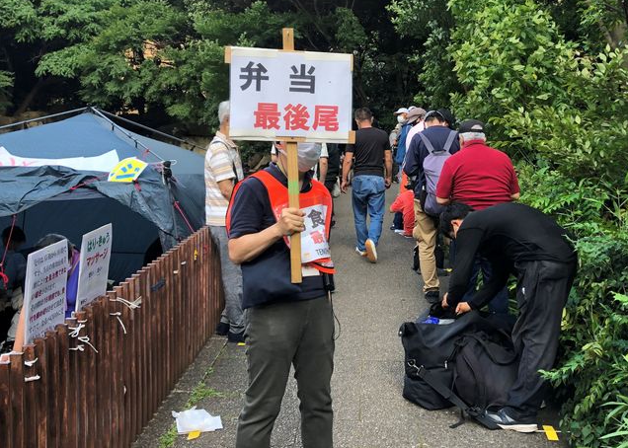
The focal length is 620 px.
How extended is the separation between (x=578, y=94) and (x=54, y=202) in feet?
22.7

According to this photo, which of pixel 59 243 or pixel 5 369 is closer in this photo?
pixel 5 369

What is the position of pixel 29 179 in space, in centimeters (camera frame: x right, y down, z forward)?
(-284, -45, 625)

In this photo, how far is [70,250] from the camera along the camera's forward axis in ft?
15.5

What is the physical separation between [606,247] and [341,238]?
614cm

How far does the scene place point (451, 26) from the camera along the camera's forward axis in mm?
10115

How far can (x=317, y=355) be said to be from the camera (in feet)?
9.76

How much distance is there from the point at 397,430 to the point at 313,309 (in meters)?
1.42

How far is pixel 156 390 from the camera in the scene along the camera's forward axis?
13.9ft

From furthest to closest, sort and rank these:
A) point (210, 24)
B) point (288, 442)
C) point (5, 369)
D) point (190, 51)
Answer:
point (190, 51)
point (210, 24)
point (288, 442)
point (5, 369)

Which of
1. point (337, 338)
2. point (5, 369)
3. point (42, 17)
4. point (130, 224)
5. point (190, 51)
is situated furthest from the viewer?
point (42, 17)

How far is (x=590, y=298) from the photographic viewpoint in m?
3.52

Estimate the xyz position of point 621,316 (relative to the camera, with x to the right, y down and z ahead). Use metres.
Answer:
(1.58, 0.47, 3.15)

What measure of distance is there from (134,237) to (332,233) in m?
2.96

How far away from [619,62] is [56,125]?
22.4 feet

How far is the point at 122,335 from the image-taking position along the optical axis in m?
3.62

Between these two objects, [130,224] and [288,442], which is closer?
[288,442]

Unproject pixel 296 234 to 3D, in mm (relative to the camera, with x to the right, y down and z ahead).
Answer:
(-75, 45, 2727)

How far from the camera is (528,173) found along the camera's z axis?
535 cm

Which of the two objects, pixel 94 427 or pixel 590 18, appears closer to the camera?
pixel 94 427

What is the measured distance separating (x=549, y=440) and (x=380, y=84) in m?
14.2

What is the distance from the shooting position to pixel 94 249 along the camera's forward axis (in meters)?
3.66

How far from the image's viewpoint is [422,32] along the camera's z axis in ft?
35.2
